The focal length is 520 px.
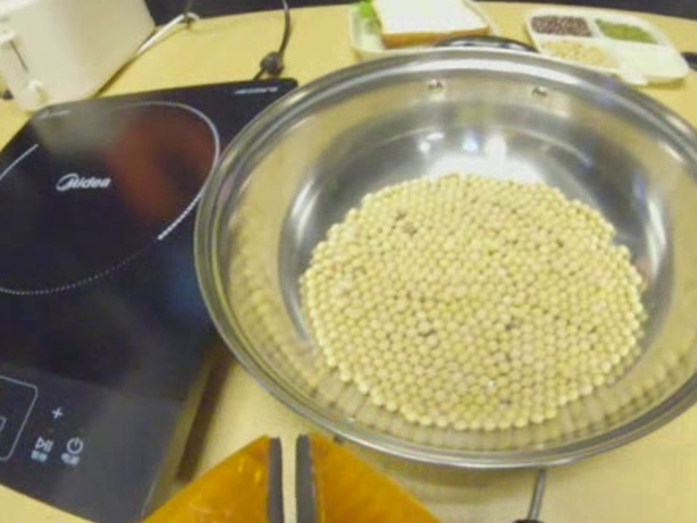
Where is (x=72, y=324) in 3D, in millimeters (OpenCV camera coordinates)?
(-151, 41, 250)

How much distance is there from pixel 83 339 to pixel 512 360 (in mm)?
222

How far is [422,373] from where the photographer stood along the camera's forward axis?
0.240 metres

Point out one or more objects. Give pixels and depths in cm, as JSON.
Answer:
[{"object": "wide steel pot", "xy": [278, 216], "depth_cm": 28.8}, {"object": "black induction cooktop", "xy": [73, 271], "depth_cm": 27.5}, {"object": "snack tray", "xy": [602, 41], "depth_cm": 44.4}, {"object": "white toaster", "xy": [64, 26], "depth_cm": 42.2}]

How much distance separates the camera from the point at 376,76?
31.6 cm

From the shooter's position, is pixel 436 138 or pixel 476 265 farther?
pixel 436 138

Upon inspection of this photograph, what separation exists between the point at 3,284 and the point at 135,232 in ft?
0.325

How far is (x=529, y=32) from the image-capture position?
18.63 inches

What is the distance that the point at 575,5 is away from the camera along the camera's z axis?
64.0cm

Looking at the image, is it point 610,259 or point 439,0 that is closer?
point 610,259

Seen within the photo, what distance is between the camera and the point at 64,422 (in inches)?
8.23

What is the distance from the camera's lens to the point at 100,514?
17.7 cm

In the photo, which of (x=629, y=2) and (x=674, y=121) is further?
(x=629, y=2)

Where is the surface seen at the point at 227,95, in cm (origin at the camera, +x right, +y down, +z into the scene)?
(-9.4, -14.9, 37.7)

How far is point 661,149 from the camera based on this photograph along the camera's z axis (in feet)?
0.880

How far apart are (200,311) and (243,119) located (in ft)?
0.589

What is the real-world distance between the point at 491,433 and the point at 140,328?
18.1cm

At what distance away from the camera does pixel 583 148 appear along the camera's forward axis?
0.306 metres
